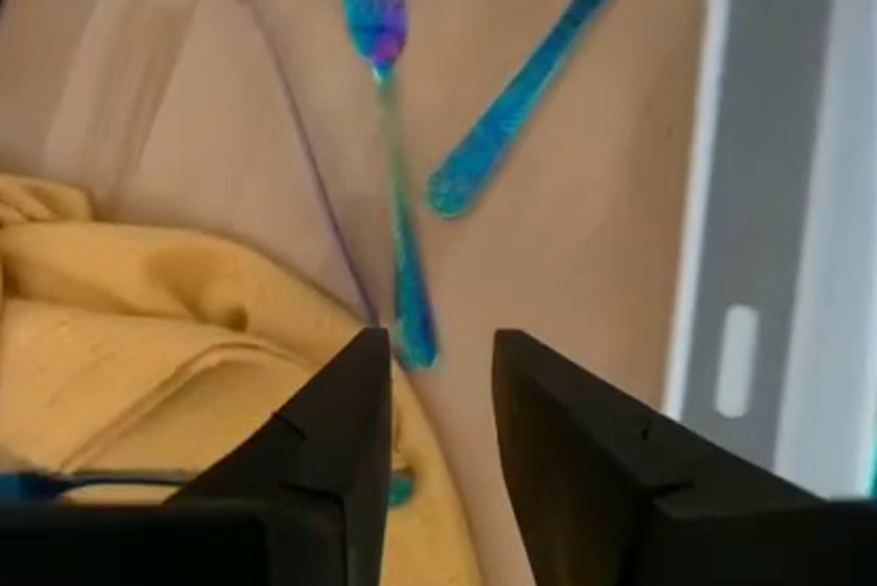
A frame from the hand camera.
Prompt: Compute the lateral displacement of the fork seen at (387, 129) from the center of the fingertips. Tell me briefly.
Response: Roughly 0.8 centimetres to the left.

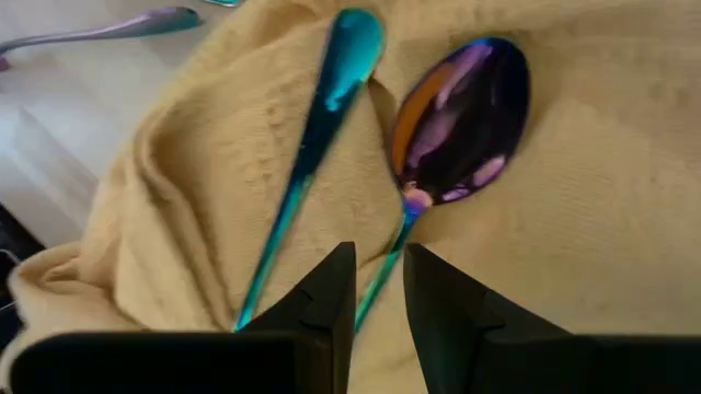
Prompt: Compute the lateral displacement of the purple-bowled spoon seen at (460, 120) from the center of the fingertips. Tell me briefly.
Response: Roughly 2.7 centimetres to the right.

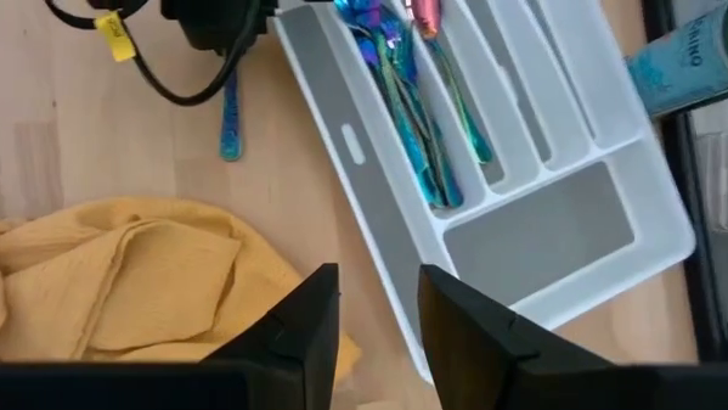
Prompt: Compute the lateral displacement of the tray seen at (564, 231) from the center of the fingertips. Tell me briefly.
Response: Roughly 21.8 centimetres to the right.

